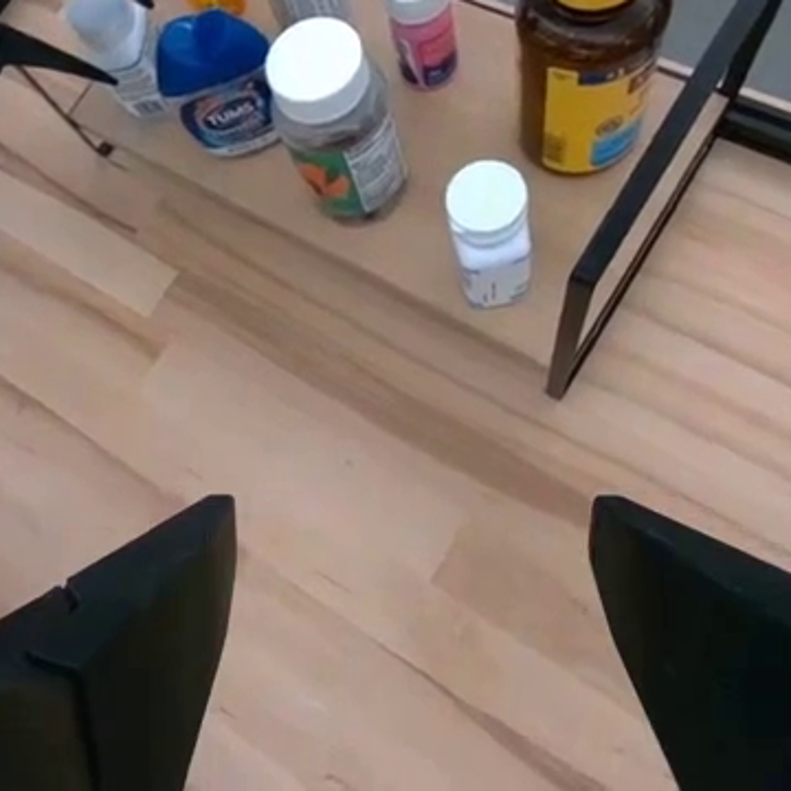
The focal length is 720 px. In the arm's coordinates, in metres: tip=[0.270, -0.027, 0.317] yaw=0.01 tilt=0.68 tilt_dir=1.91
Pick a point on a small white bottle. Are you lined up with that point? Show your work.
Small white bottle: pixel (484, 198)
Going straight down, the gripper lands at: (516, 582)
Error right in the image: about 0.002 m
Error up in the image: about 0.176 m
Image right, in the arm's axes = (cos(yaw), sin(yaw)) = (cos(0.01), sin(0.01)) = (1.000, 0.010)
Image up, in the arm's axes = (-sin(yaw), cos(yaw)) = (-0.010, 1.000)
Move = error right * image right + error up * image up = 0.002 * (1.000, 0.010) + 0.176 * (-0.010, 1.000) = (0.000, 0.176) m
New position = tip + move = (0.270, -0.027) + (0.000, 0.176) = (0.270, 0.149) m
Distance to move = sqrt(0.000^2 + 0.176^2) = 0.176 m
Lined up (within 0.02 m)? 0.176 >= 0.02, so no
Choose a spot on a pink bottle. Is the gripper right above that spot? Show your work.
Pink bottle: pixel (431, 53)
Going straight down, the gripper lands at: (516, 582)
Error right in the image: about -0.027 m
Error up in the image: about 0.308 m
Image right, in the arm's axes = (cos(yaw), sin(yaw)) = (cos(0.01), sin(0.01)) = (1.000, 0.010)
Image up, in the arm's axes = (-sin(yaw), cos(yaw)) = (-0.010, 1.000)
Move = error right * image right + error up * image up = -0.027 * (1.000, 0.010) + 0.308 * (-0.010, 1.000) = (-0.030, 0.308) m
New position = tip + move = (0.270, -0.027) + (-0.030, 0.308) = (0.240, 0.281) m
Distance to move = sqrt((-0.030)^2 + 0.308^2) = 0.309 m
Lined up (within 0.02 m)? 0.309 >= 0.02, so no
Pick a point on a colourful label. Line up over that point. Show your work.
Colourful label: pixel (592, 97)
Going straight down, the gripper lands at: (516, 582)
Error right in the image: about 0.056 m
Error up in the image: about 0.229 m
Image right, in the arm's axes = (cos(yaw), sin(yaw)) = (cos(0.01), sin(0.01)) = (1.000, 0.010)
Image up, in the arm's axes = (-sin(yaw), cos(yaw)) = (-0.010, 1.000)
Move = error right * image right + error up * image up = 0.056 * (1.000, 0.010) + 0.229 * (-0.010, 1.000) = (0.054, 0.230) m
New position = tip + move = (0.270, -0.027) + (0.054, 0.230) = (0.324, 0.203) m
Distance to move = sqrt(0.054^2 + 0.230^2) = 0.236 m
Lined up before moving (within 0.02 m)? 0.236 >= 0.02, so no
